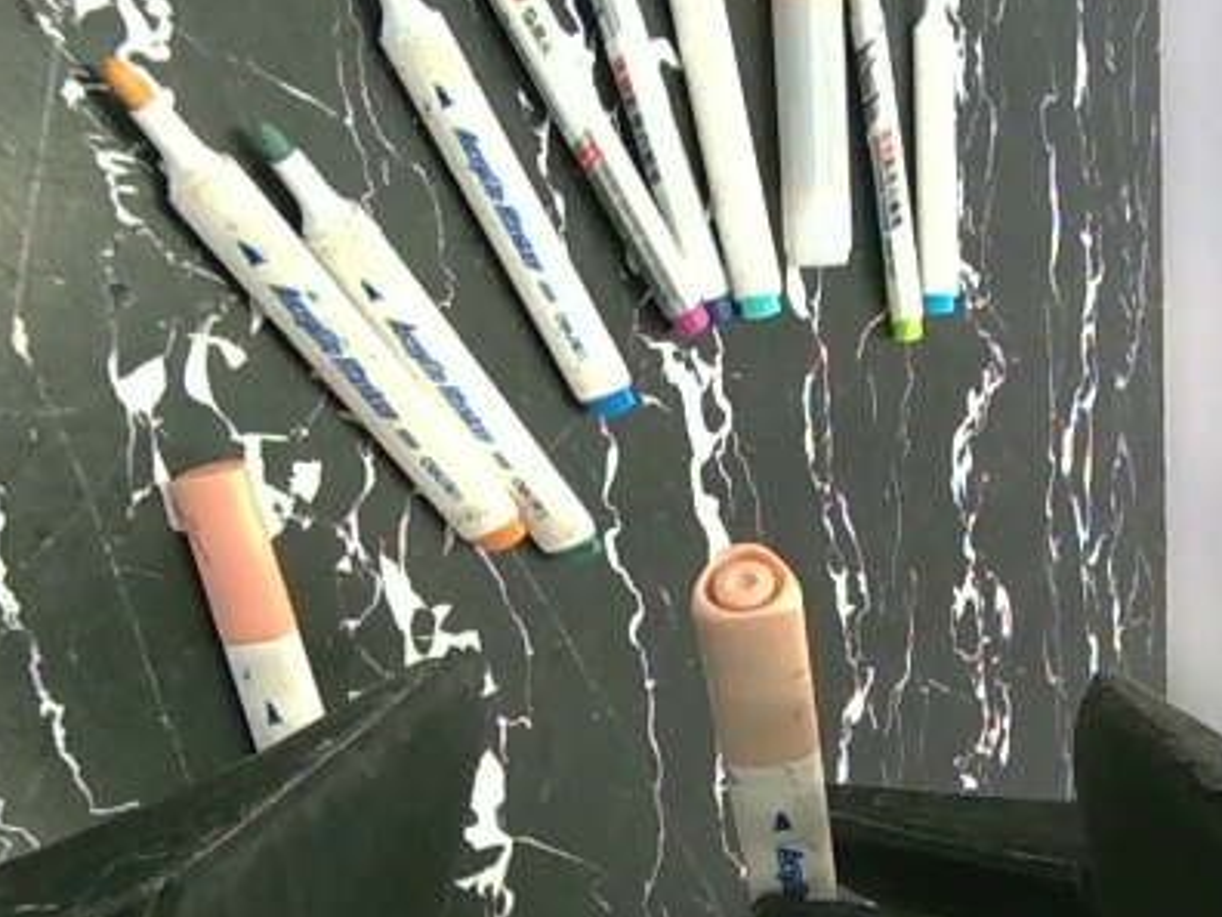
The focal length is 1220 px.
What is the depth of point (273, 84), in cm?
21.0
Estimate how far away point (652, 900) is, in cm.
31.6
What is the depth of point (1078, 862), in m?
0.17
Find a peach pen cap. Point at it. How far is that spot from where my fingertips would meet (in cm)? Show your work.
Where the fingertips would meet: pixel (768, 694), depth ~ 14.9 cm
Peach pen cap: pixel (220, 507), depth ~ 19.9 cm
Forward = object depth - fingertip depth = 19.9 - 14.9 = 5.0 cm
Right of the fingertips ~ -9.1 cm
Down from the fingertips ~ -2.4 cm
Straight-line distance = sqrt(forward**2 + right**2 + down**2) = sqrt(5.0**2 + (-9.1)**2 + (-2.4)**2) = 10.7 cm
